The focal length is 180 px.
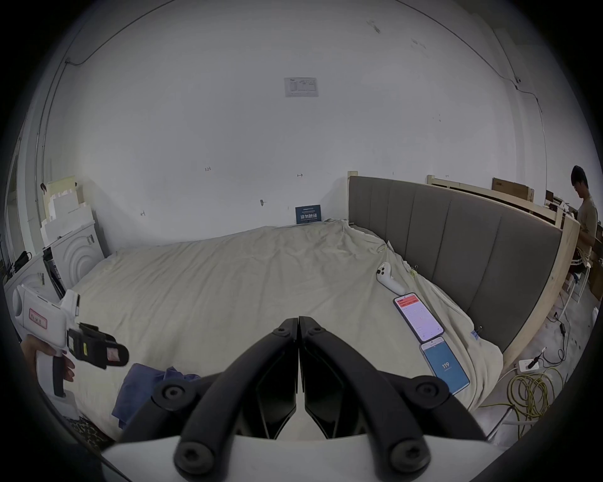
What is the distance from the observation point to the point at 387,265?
0.52 meters

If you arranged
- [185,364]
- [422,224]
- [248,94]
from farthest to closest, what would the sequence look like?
[248,94] → [422,224] → [185,364]

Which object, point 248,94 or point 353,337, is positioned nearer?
point 353,337

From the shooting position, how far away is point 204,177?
102.9cm

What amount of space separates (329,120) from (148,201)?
1.44 m

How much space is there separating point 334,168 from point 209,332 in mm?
1159

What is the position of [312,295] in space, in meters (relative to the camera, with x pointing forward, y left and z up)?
(0.516, -0.030, -0.162)

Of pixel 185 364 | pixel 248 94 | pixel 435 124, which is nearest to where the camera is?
pixel 185 364

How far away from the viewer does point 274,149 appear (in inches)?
41.25

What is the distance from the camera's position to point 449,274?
378 millimetres

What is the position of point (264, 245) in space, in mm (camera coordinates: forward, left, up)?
(895, 190, -22)

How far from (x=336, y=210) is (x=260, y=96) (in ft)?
3.17

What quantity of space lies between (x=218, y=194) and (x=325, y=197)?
2.416 ft

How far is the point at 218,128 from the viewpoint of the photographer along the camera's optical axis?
92.6 centimetres

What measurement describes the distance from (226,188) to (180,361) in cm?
103.6

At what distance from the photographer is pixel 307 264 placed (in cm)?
68.0

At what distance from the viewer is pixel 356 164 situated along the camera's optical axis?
3.811 feet

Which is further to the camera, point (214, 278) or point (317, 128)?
point (317, 128)

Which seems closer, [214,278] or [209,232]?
[214,278]

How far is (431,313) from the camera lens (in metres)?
0.37

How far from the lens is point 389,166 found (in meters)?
1.19

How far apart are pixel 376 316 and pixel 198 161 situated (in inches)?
50.24

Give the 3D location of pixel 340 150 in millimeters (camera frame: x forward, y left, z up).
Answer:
(1110, -264, 625)
